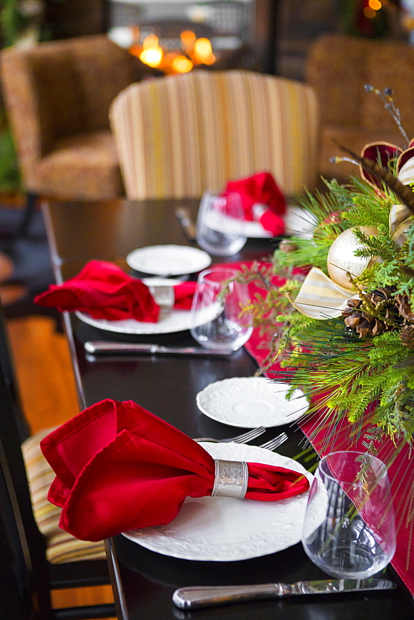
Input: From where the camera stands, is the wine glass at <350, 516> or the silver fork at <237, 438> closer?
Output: The wine glass
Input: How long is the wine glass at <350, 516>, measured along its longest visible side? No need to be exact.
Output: 124 mm
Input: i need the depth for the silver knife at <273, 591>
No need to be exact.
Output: 986 mm
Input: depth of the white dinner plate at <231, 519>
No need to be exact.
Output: 1067 mm
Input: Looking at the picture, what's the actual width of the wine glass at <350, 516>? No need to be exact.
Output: 87 mm
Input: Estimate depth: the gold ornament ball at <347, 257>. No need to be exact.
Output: 1178 mm
